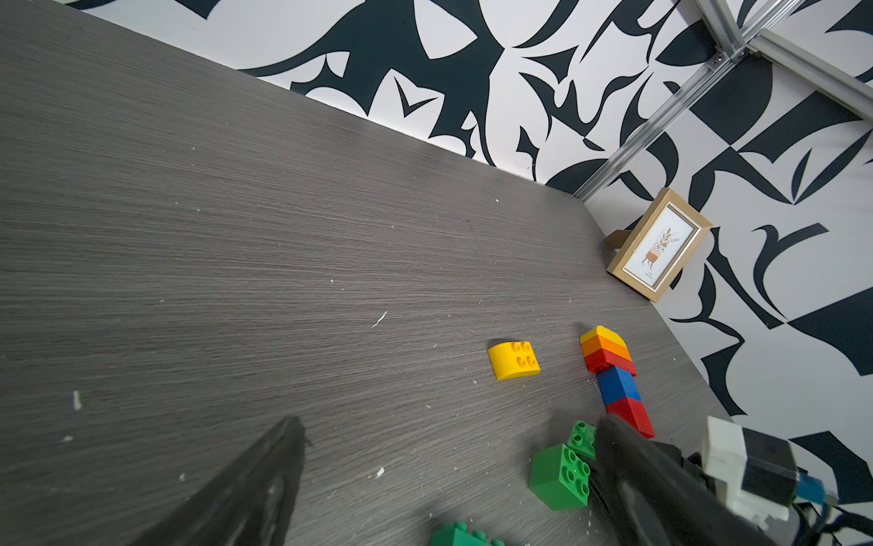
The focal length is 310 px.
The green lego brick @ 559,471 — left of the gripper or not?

No

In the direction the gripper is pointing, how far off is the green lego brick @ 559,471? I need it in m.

0.092

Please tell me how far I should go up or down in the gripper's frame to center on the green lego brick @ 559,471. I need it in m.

0.174 down

